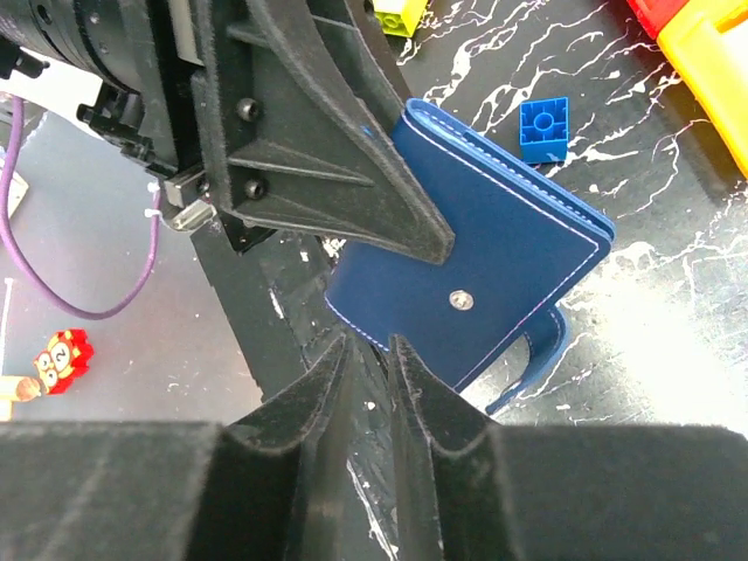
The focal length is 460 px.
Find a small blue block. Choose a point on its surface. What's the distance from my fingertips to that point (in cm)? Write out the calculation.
Where the fingertips would meet: pixel (369, 346), depth ≈ 14.9 cm
Small blue block: pixel (544, 119), depth ≈ 32.6 cm
Ahead = object depth - fingertip depth = 32.6 - 14.9 = 17.7 cm
Right of the fingertips ≈ 12.3 cm
Down from the fingertips ≈ -13.8 cm
Total distance = sqrt(ahead^2 + right^2 + down^2) = sqrt(17.7^2 + 12.3^2 + (-13.8)^2) = 25.6 cm
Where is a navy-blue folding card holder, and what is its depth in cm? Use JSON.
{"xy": [528, 240], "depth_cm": 14.1}
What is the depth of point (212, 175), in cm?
15.5
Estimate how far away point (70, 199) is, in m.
0.566
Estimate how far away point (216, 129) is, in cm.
14.2
